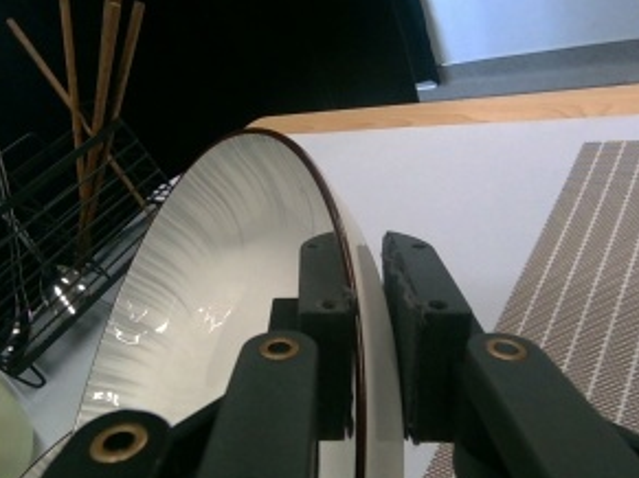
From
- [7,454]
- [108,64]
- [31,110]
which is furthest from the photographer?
[31,110]

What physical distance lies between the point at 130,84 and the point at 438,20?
1.203 metres

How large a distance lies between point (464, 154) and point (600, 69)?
152.5 cm

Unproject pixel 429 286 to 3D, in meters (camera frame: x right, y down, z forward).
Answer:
(0.019, 0.008, 0.084)

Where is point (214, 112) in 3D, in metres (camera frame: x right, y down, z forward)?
(-0.304, -0.364, 1.381)

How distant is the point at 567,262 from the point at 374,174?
0.628 ft

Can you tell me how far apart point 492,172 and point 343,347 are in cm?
30.6

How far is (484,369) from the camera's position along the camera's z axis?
6.6 centimetres

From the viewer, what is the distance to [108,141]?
0.400 meters

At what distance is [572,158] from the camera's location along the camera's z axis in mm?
324

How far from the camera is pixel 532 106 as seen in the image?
1.385 feet

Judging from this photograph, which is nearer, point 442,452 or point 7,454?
point 442,452

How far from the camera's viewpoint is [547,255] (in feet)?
0.888

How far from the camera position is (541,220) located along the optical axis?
0.293 metres

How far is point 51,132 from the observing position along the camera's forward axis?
109.4 cm

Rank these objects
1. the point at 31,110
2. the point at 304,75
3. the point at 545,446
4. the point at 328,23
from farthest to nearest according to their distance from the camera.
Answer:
the point at 304,75 > the point at 328,23 > the point at 31,110 > the point at 545,446

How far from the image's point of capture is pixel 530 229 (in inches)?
11.49

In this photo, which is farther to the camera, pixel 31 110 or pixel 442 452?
pixel 31 110

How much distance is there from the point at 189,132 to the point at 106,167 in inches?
37.20

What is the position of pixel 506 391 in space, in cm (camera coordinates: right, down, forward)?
(2.4, 2.0, 6.1)

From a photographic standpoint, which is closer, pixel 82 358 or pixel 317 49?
pixel 82 358

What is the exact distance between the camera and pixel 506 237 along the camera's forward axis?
0.294m

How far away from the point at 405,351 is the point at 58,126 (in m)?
1.226
